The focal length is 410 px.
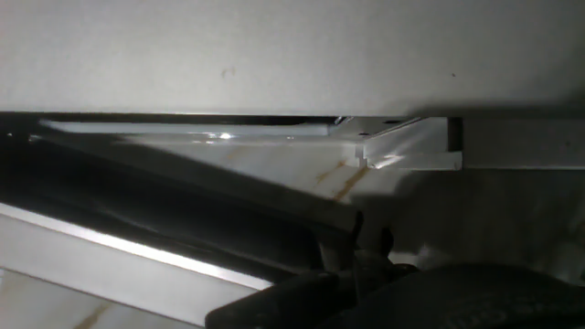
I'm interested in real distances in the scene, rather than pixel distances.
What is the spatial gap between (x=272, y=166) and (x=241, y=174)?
35 mm

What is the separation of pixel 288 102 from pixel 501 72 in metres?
0.096

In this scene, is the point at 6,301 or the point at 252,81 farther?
the point at 6,301

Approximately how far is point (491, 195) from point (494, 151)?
0.305m

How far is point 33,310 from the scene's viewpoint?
1.482ft

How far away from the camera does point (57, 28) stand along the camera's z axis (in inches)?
7.23

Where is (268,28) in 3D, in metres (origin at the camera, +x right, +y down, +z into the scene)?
(-0.013, -0.061, 0.184)

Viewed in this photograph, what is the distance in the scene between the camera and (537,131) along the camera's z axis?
18.5 centimetres

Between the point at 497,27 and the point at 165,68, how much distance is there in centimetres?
14.9

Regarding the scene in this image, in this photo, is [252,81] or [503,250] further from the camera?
[503,250]

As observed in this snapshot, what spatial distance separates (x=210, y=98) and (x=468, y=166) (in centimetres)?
11.9

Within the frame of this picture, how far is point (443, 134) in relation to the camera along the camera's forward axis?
7.73 inches

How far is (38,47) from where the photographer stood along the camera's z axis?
0.184m

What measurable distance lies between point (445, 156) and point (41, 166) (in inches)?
15.70

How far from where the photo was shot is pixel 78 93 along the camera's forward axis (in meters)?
0.183

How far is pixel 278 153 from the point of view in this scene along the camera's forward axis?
1.500ft

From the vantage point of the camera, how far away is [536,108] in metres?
0.185

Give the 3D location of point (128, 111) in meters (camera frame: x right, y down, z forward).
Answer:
(-0.075, -0.024, 0.183)

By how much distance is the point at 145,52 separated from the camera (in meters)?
0.184

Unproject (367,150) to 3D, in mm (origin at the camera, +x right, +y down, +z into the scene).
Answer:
(69, -16, 407)

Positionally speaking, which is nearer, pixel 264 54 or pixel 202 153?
pixel 264 54
